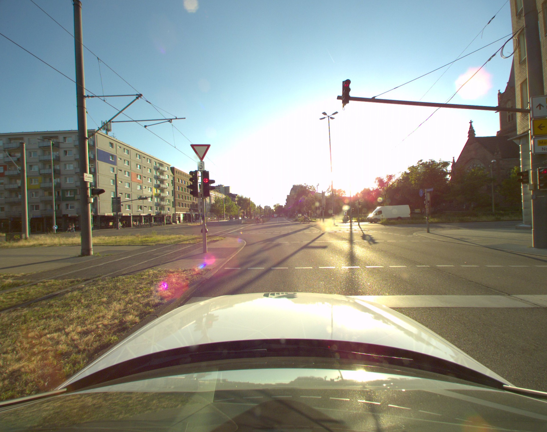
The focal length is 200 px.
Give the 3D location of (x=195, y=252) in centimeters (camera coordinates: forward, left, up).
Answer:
(905, 363, -164)

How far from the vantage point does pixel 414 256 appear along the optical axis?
724 cm

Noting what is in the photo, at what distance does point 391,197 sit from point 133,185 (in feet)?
263

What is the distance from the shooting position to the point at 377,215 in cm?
3427

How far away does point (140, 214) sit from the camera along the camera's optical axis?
56207mm

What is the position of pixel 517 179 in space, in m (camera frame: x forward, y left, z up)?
(8.65, -10.17, 1.49)

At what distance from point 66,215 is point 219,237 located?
49.2 m

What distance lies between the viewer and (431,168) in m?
39.1

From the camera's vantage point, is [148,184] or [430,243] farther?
[148,184]

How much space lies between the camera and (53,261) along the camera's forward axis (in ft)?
25.6

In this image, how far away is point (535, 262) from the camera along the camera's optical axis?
6.24m

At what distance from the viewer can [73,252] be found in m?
9.91

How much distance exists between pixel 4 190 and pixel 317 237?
6786cm

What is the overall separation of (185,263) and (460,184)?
5496 cm

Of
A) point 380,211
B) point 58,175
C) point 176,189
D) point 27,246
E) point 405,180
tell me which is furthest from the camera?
point 176,189

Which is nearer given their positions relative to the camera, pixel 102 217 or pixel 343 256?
pixel 343 256

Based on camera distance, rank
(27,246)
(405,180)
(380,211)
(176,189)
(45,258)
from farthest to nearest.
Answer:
(176,189) → (405,180) → (380,211) → (27,246) → (45,258)

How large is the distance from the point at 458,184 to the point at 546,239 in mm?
43660

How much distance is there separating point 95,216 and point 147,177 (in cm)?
1784

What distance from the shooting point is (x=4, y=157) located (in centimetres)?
4352

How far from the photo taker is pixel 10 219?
39.1m

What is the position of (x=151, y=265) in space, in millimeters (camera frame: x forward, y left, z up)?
(6816, 4177, -1652)
